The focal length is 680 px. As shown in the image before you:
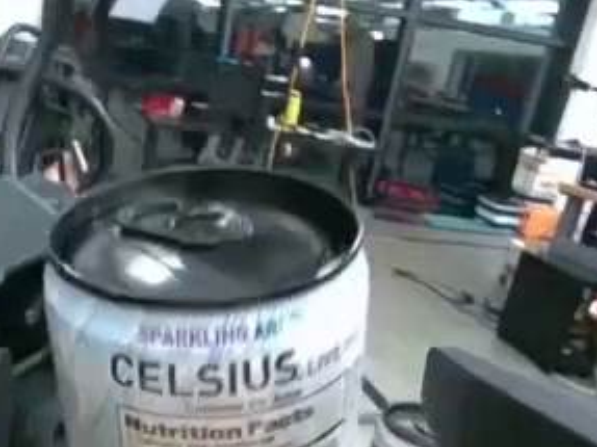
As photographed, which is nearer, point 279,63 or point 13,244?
point 13,244

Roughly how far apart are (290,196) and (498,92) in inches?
209.82

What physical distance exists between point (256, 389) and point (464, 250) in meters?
5.025

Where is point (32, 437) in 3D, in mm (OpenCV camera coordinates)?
(-69, 56, 164)

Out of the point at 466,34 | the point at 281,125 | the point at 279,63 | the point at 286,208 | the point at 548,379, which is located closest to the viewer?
the point at 286,208

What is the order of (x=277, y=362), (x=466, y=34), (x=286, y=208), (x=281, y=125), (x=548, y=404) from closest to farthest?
(x=548, y=404)
(x=277, y=362)
(x=286, y=208)
(x=281, y=125)
(x=466, y=34)

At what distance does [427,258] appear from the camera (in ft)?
15.313

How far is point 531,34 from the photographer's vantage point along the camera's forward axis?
517.2 cm

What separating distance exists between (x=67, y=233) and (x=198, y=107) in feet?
13.591

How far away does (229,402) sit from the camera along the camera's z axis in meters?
0.109

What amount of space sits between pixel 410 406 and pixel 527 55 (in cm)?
515.4

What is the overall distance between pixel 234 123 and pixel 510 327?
6.306 ft

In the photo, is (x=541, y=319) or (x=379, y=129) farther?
(x=379, y=129)

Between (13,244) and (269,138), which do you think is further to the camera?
(269,138)

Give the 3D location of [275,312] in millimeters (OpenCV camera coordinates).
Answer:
(-4, 14, 110)

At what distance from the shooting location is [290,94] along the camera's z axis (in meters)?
4.111

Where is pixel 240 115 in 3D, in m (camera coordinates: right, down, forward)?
(-0.363, -0.646, 4.114)

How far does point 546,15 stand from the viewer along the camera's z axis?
5.161m

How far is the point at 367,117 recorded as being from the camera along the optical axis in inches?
192.37

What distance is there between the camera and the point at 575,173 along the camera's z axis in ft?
12.397

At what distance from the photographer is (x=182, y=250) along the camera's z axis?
12.3 centimetres

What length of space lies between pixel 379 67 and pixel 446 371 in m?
4.884

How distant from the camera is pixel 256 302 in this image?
0.109 m
